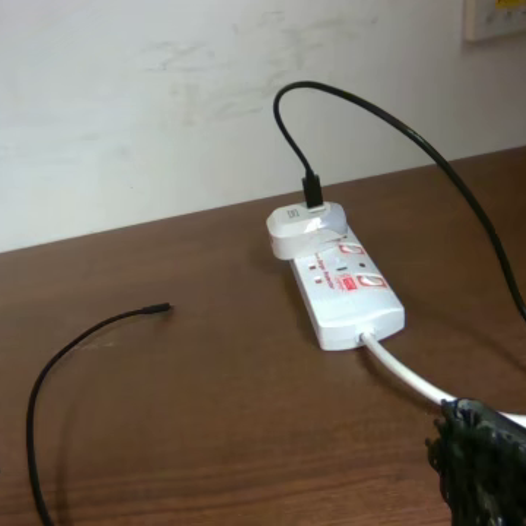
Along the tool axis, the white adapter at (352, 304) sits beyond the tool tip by 231 mm.
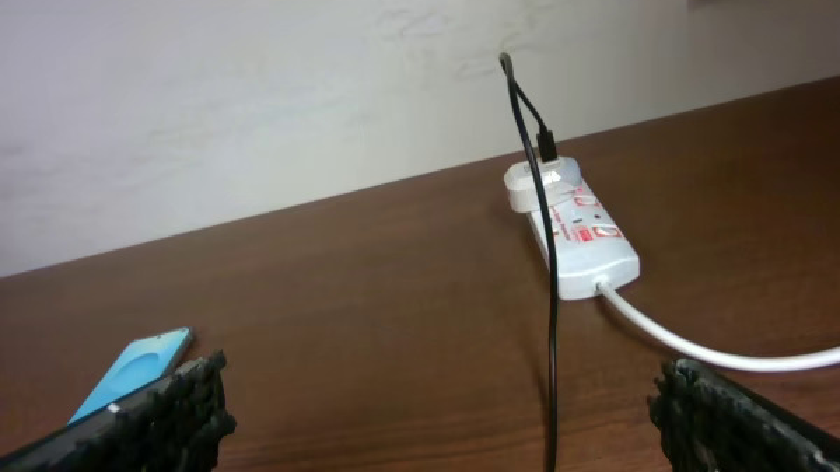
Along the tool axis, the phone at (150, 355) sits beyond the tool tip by 245 mm.
